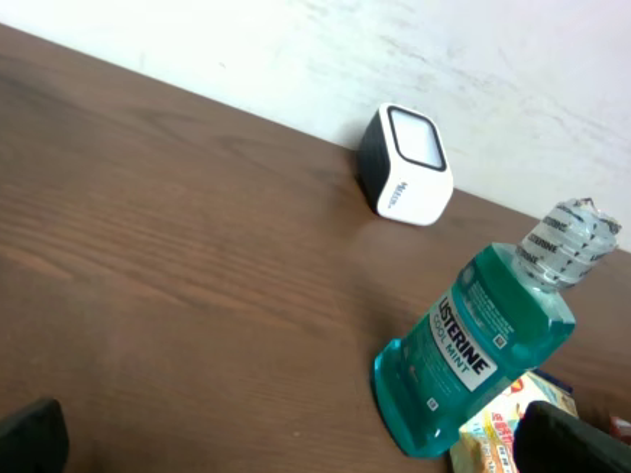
Which way should I jog the tool to line it up with the blue plastic mouthwash bottle at (498, 323), left or right?
A. left
B. right
Answer: B
How far forward until the jaws are level with the blue plastic mouthwash bottle at (498, 323)?
A. 6.5 cm
B. 13.3 cm
Answer: B
